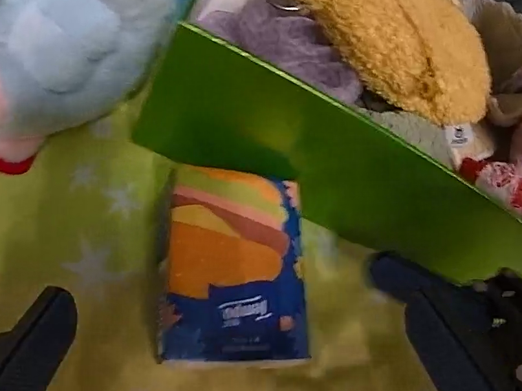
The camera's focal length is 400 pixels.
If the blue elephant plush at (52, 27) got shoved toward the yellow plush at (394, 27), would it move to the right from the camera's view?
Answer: Yes.
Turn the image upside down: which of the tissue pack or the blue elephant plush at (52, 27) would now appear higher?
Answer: The tissue pack.
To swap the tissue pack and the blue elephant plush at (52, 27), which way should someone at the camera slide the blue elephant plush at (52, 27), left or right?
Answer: Right.
